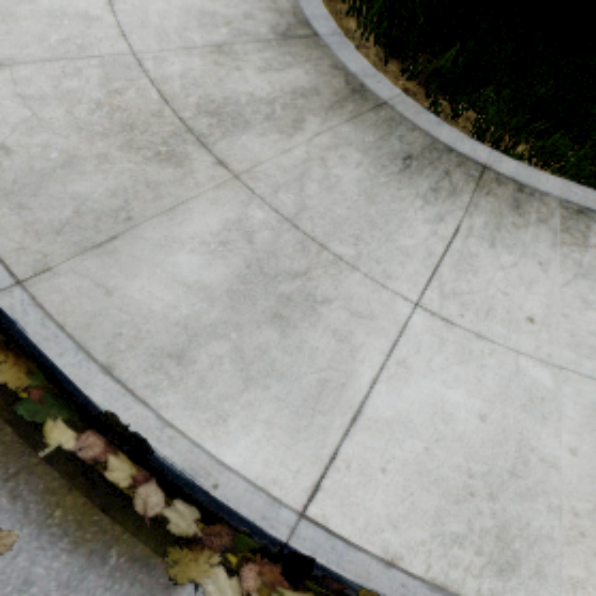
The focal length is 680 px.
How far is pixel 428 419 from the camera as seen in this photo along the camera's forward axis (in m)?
3.13

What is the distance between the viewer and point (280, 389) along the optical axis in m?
3.00

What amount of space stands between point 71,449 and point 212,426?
0.60 metres

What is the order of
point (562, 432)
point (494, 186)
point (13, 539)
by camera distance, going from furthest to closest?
point (494, 186) > point (562, 432) > point (13, 539)

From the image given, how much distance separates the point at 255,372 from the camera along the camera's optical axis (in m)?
3.02

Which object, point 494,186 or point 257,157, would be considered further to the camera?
point 494,186

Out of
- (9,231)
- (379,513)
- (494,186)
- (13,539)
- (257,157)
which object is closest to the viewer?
(13,539)

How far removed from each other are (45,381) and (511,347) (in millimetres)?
2272

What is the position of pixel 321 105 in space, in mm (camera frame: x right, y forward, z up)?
(121, 4372, 1145)

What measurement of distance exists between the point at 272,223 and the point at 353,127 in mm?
1052

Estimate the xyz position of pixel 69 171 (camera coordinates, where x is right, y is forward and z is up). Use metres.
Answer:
(-1.17, 3.45, 0.62)

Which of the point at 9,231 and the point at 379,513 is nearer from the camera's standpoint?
the point at 379,513

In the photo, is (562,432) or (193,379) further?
(562,432)

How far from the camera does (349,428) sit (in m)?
2.98

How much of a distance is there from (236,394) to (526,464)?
135 centimetres

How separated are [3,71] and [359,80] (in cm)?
220

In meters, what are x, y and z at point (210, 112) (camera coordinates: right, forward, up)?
(-0.52, 4.04, 1.04)

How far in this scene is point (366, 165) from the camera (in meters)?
4.14

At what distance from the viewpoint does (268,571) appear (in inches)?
104

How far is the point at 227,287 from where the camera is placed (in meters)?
3.27

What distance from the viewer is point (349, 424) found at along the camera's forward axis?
2.99 meters

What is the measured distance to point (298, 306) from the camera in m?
3.33

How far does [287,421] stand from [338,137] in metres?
1.99
